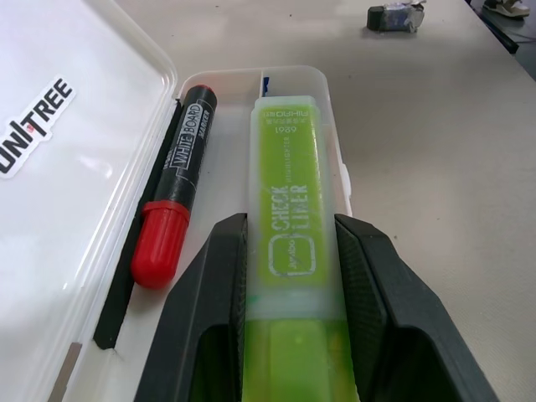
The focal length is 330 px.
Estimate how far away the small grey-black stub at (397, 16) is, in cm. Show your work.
True span ≈ 4.1 cm
Opposite edges: (367, 16), (423, 16)
Span in the image = 423 - 367 = 56 px
Depth = focal length × true span / span in the image = 330 × 4.1 / 56 = 24.2 cm
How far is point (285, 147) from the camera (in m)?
0.101
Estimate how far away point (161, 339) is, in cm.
5.6
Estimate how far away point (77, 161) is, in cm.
12.8
